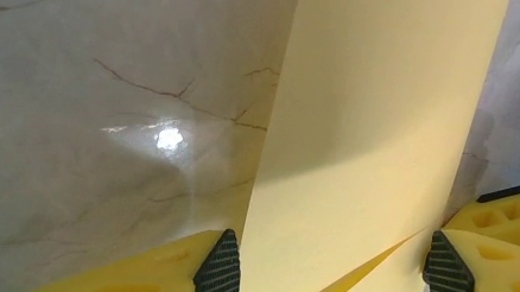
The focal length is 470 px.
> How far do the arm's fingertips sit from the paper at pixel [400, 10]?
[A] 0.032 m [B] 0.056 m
[B]
